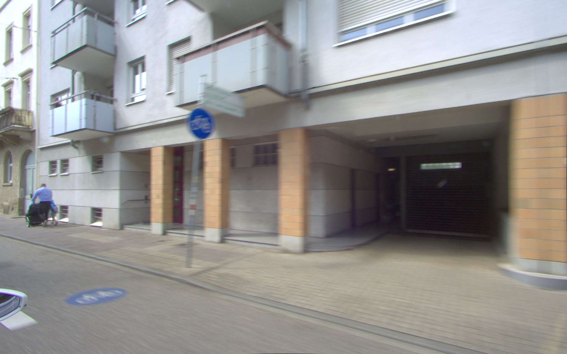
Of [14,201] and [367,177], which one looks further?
[14,201]

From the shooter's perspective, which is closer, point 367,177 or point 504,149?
point 504,149

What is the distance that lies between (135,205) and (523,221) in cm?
1172

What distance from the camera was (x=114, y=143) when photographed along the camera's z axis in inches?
436

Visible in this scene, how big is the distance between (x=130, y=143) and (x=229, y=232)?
17.3 ft

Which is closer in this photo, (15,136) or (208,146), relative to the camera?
(208,146)

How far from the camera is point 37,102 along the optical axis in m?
15.5

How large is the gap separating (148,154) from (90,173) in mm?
2626

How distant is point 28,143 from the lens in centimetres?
1592

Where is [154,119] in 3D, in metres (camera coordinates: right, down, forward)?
(-4.34, -2.04, 9.72)

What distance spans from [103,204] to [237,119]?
7.40 metres

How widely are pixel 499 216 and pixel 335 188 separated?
15.6 feet

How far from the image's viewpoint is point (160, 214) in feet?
31.0

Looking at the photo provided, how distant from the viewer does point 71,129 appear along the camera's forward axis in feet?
34.9

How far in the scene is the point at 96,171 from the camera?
463 inches

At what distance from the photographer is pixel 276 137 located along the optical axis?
862cm

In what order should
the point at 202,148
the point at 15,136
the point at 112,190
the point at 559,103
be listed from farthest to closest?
the point at 15,136 > the point at 112,190 > the point at 202,148 > the point at 559,103

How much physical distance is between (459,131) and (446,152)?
282 centimetres

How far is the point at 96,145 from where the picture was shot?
38.9ft

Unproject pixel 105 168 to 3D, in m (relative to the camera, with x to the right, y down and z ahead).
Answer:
(-6.98, -0.54, 11.36)

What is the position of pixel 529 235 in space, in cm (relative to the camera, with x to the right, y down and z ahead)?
(378, 79, 446)

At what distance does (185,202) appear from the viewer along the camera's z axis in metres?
10.8

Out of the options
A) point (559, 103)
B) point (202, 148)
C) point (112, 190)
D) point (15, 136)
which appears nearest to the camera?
point (559, 103)
